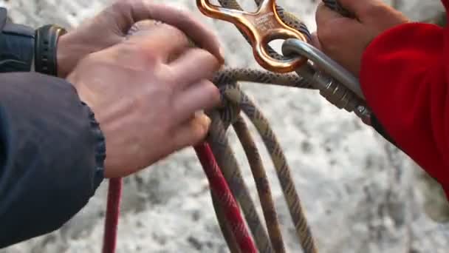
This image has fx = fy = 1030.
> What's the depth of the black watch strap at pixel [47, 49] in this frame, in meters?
0.936
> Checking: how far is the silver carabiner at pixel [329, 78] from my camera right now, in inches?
32.3
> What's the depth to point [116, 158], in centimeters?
79.7
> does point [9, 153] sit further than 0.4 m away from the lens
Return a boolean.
True
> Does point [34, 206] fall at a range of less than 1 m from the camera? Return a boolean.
True
